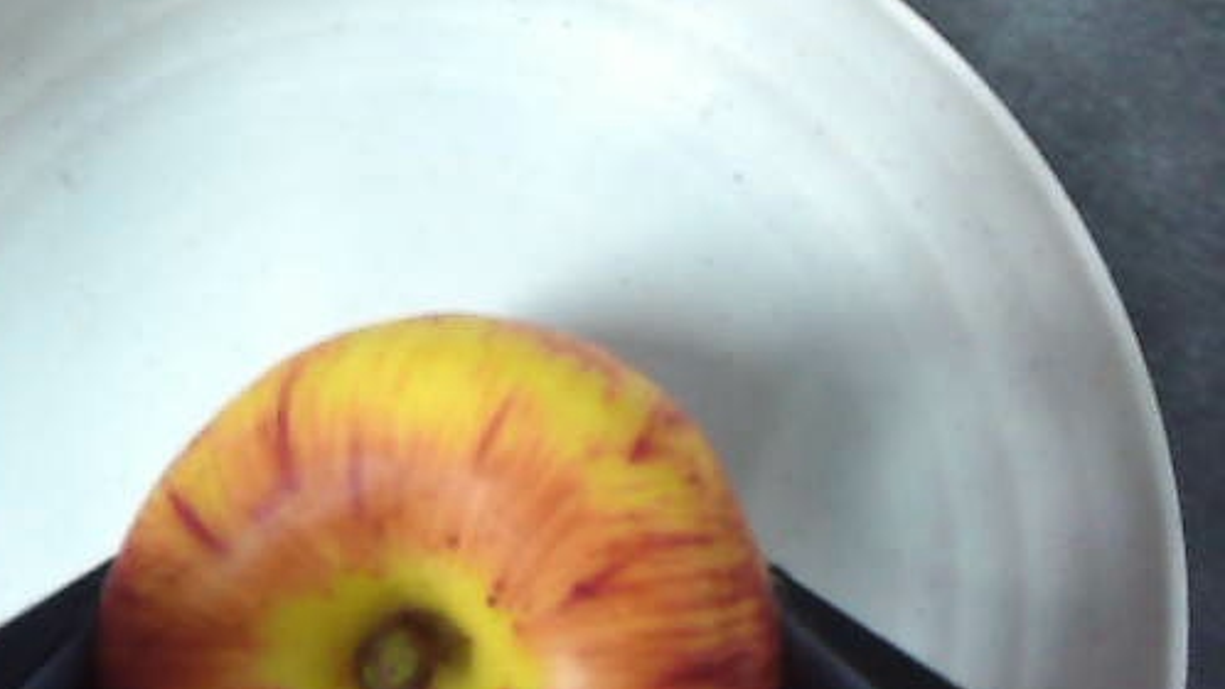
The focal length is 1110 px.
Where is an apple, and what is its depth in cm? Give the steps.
Pixel: (441, 611)
Edges: (96, 641), (777, 635)
Apparent size = sqrt((777 - 96)**2 + (641 - 635)**2) = 681 px
True size ~ 6.3 cm
Distance = focal length * true size / apparent size = 1110 * 6.3 / 681 = 10.3 cm
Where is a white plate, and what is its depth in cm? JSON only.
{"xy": [293, 87], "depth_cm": 16.8}
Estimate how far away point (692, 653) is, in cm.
9.3
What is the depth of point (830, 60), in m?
0.15
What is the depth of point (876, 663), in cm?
10.6
